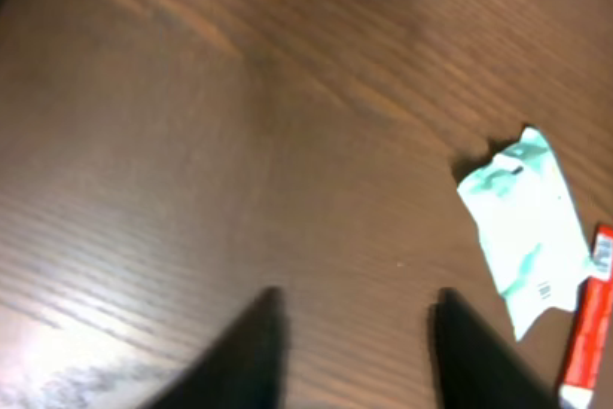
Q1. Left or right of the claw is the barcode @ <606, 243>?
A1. Hmm, right.

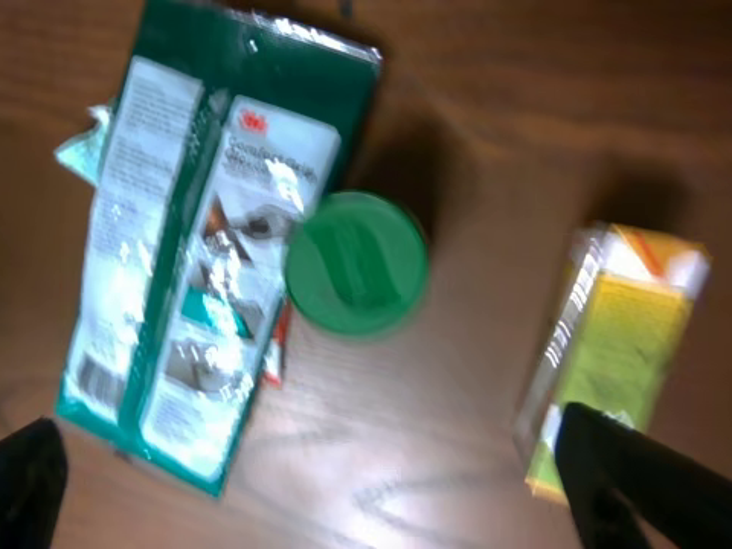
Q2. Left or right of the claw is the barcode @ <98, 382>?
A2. Hmm, left.

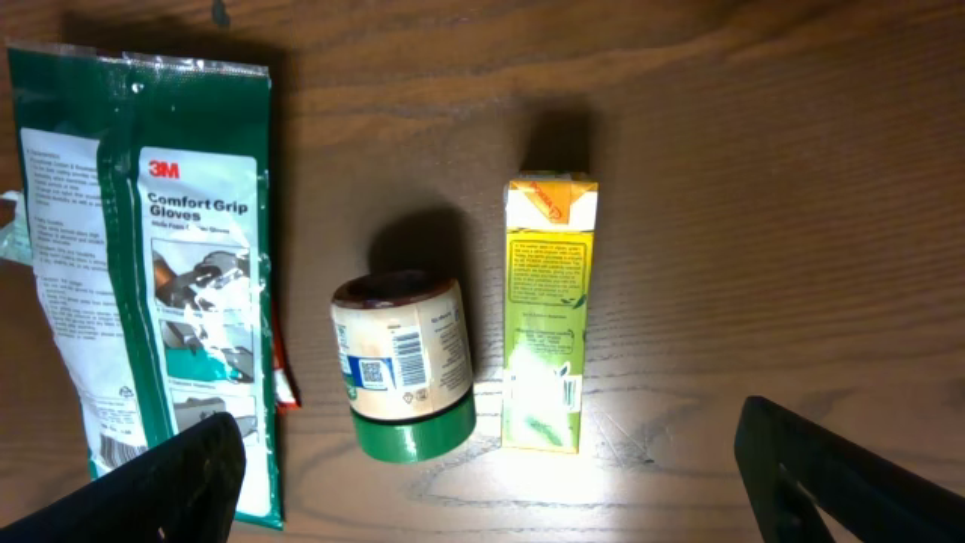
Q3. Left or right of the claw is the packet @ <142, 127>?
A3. Hmm, left.

